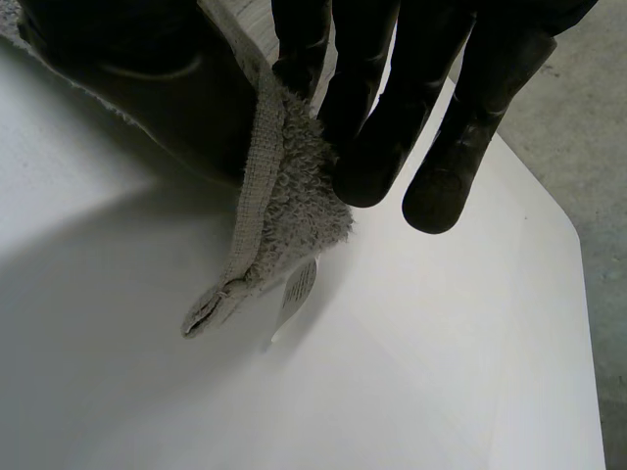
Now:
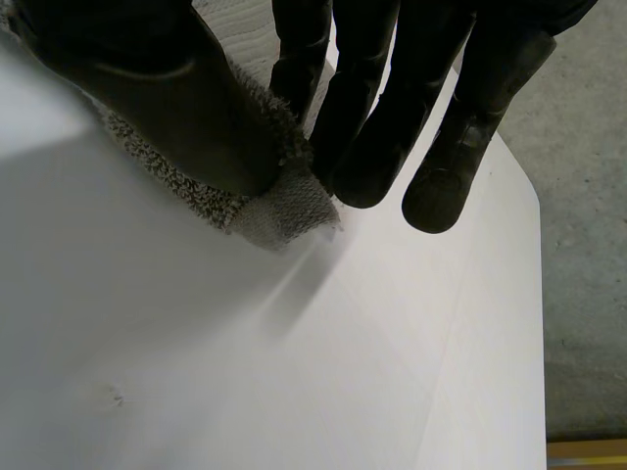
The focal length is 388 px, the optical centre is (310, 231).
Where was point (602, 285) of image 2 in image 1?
out of view
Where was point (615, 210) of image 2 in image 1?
out of view
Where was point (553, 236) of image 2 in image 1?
[597, 269]
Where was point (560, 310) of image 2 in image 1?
[614, 345]
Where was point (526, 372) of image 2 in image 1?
[581, 427]
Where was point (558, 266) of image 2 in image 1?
[607, 300]
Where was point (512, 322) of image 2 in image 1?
[561, 374]
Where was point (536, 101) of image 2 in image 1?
[566, 138]
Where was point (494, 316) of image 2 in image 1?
[541, 370]
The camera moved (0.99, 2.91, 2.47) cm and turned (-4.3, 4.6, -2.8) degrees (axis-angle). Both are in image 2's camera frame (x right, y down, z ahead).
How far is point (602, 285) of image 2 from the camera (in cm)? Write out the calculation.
Match in image 1: out of view, so can't triangulate
Depth by eye ≈ 66.9 cm
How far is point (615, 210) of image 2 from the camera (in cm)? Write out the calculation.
Match in image 1: out of view, so can't triangulate
Depth by eye ≈ 60.5 cm
